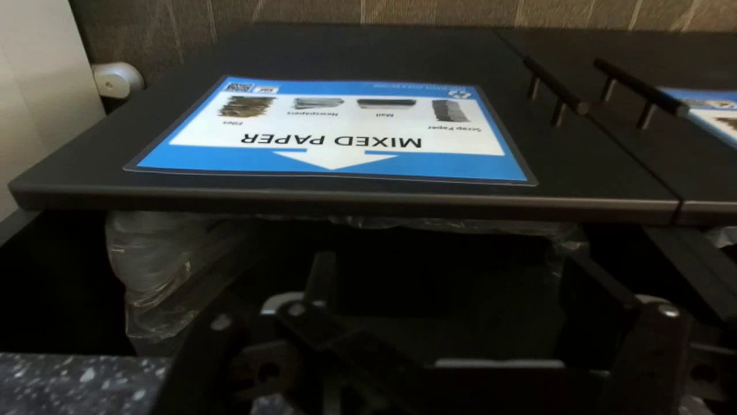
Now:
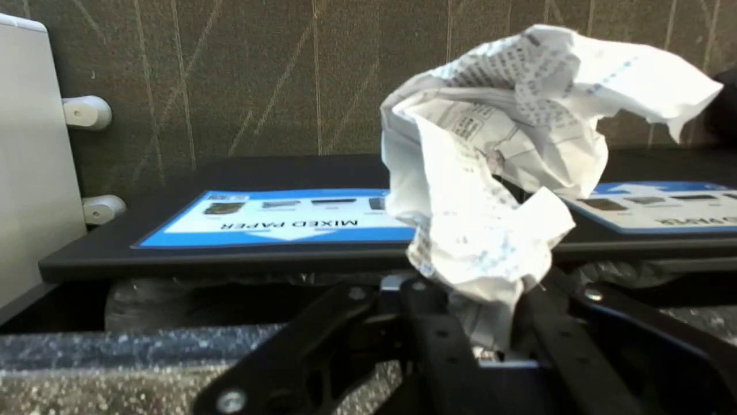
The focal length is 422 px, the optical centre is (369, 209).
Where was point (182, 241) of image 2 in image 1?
[193, 161]
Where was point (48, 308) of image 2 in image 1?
[28, 246]
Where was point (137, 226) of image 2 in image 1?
[139, 130]
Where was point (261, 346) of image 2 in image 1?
on the gripper
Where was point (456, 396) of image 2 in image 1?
on the gripper
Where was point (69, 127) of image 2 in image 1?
out of view
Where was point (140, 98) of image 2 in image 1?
out of view
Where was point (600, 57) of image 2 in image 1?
out of view
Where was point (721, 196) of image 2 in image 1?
out of view
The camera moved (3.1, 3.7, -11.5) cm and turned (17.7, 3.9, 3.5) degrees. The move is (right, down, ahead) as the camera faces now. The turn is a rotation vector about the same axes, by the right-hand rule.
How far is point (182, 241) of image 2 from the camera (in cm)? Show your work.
Match in image 1: (193, 161)
Lens distortion: small
Without the rotation = (193, 161) rotated by (-17.7, -3.9, -3.5) degrees = (156, 306)
Shift in y = 306 - 241 = 65 px
Pixels from centre = 306 - 209 = 97 px
Depth = (focal length × move down - pixels from centre × move ahead) / shift = (422 × 3.7 - 97 × (-11.5)) / 65 = (1561.4 - (-1115.5)) / 65 = 2676.9 / 65 = 41.2 cm
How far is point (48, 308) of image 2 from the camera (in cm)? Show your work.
Match in image 1: (28, 246)
Lens distortion: small
Without the rotation = (28, 246) rotated by (-17.7, -3.9, -3.5) degrees = (-50, 419)
Shift in y = 419 - 308 = 111 px
Pixels from centre = 419 - 209 = 210 px
Depth = (focal length × move down - pixels from centre × move ahead) / shift = (422 × 3.7 - 210 × (-11.5)) / 111 = (1561.4 - (-2415)) / 111 = 3976.4 / 111 = 35.8 cm
